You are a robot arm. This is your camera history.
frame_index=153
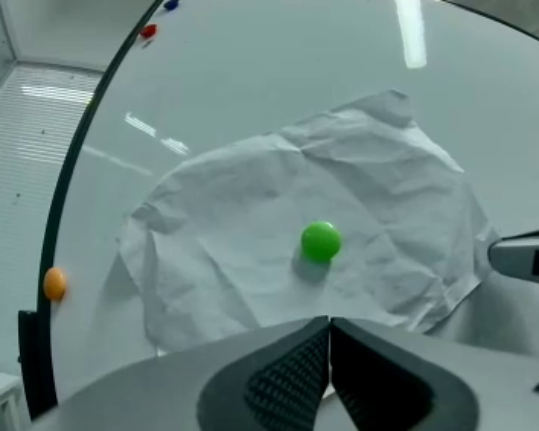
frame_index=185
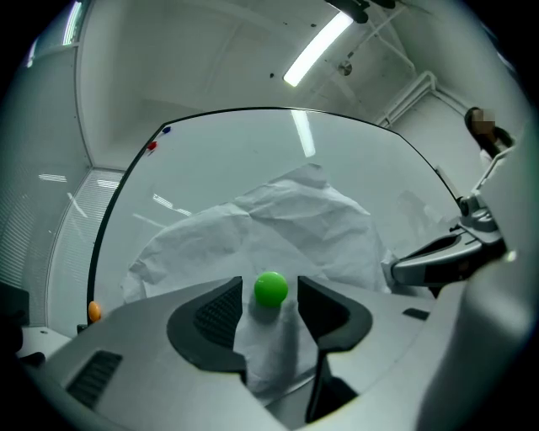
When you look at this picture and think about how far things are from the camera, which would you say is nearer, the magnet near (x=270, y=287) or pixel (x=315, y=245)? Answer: The magnet near (x=270, y=287) sits closer.
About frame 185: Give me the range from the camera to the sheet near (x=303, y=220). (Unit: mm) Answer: I'd say 146 millimetres.
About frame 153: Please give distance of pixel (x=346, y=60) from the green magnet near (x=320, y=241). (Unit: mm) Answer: Roughly 225 millimetres in a straight line.
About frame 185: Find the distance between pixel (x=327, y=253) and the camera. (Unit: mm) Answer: Approximately 127 millimetres.
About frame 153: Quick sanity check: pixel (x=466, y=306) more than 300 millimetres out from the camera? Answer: No.
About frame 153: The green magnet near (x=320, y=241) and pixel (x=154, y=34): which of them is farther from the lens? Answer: The more distant is pixel (x=154, y=34).
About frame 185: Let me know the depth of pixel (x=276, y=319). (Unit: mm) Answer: Looks like 94 millimetres.
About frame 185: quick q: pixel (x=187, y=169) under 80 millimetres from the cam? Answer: No.
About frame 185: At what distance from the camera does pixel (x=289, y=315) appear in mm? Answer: About 96 millimetres.
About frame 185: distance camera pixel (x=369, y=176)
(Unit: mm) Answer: About 206 millimetres from the camera.
